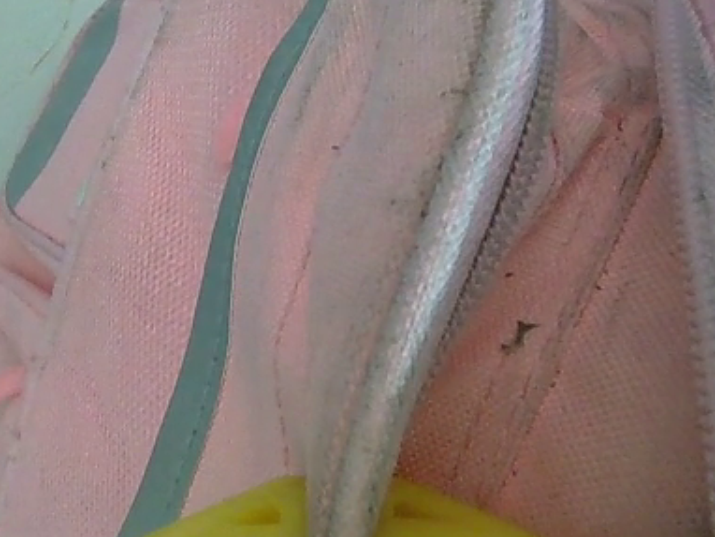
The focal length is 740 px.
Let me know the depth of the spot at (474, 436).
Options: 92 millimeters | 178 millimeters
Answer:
92 millimeters
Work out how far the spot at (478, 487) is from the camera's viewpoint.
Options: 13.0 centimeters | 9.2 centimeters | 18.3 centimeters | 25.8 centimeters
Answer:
9.2 centimeters
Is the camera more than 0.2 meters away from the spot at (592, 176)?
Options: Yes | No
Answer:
No
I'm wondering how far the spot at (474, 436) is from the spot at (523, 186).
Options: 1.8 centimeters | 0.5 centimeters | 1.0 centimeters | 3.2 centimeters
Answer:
3.2 centimeters
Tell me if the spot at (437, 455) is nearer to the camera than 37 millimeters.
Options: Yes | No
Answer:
No
